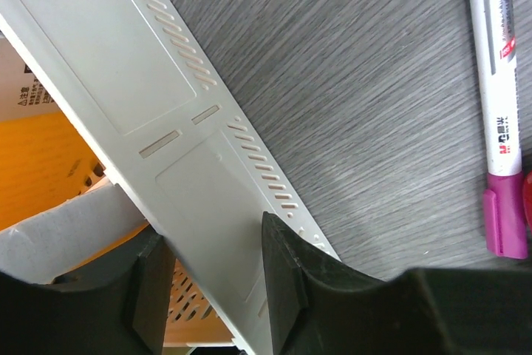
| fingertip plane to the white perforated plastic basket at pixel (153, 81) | 33 mm. |
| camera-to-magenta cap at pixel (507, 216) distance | 128 mm. |
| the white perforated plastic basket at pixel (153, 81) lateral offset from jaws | Left: 25 mm. |
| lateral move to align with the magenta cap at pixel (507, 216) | Right: 118 mm. |
